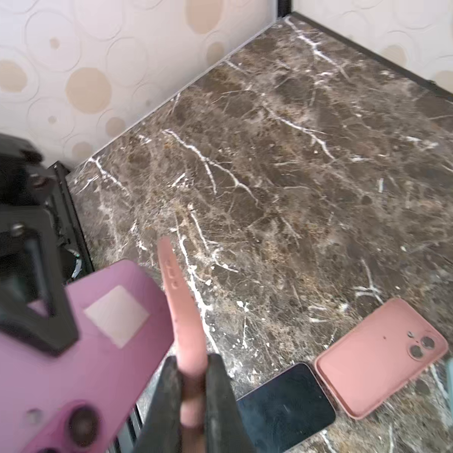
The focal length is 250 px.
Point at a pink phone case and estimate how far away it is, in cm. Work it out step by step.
Pixel: (366, 367)
Endpoints: (332, 393), (425, 320)
Size in pixels = √((425 − 332)² + (393 − 320)²) = 118 px
True size ≈ 15.1 cm
Depth = focal length × true size ÷ size in pixels = 250 × 15.1 ÷ 118 = 32.0 cm
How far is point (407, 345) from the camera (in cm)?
32.7
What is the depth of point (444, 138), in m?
0.42
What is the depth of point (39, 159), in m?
0.15
